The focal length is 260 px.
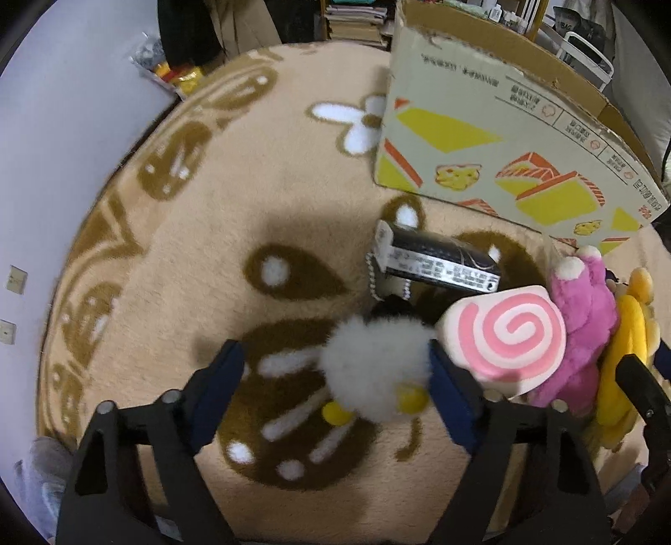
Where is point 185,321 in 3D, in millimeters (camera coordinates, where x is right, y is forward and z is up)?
(-96, 149, -31)

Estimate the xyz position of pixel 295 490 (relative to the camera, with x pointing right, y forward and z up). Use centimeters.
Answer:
(-2.3, 12.1, -13.9)

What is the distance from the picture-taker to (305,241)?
0.523ft

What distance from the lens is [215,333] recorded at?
0.480 ft

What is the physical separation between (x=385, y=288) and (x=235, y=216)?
4.38 inches

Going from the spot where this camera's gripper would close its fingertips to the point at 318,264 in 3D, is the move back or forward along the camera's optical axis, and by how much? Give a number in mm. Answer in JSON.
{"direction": "forward", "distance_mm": 24}

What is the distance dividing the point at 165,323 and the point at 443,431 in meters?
0.196

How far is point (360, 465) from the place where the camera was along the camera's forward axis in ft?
0.416

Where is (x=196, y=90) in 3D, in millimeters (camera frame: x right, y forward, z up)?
(-201, 273, 272)

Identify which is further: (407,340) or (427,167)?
(427,167)

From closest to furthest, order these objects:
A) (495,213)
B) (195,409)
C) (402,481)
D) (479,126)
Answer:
1. (195,409)
2. (479,126)
3. (402,481)
4. (495,213)

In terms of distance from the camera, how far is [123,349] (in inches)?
5.67

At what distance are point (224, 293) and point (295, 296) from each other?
46mm

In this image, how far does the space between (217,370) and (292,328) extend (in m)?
0.066

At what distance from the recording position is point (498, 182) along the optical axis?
0.129 m

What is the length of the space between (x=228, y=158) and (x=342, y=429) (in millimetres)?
218

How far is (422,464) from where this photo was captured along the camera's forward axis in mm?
124

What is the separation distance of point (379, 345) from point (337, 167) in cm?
12.9

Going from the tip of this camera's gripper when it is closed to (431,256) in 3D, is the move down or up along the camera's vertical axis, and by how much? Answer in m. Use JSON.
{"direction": "up", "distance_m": 0.042}

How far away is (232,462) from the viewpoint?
123 millimetres

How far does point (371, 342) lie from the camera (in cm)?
10.4

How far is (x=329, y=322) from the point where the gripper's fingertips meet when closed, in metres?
0.017

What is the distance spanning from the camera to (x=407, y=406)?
0.096m

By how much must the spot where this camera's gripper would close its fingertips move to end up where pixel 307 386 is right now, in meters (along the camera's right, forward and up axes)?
(-0.014, 0.006, -0.030)

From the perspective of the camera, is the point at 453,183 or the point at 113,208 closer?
the point at 453,183

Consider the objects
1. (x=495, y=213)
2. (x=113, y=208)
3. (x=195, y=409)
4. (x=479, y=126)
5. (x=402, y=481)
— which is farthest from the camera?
(x=113, y=208)
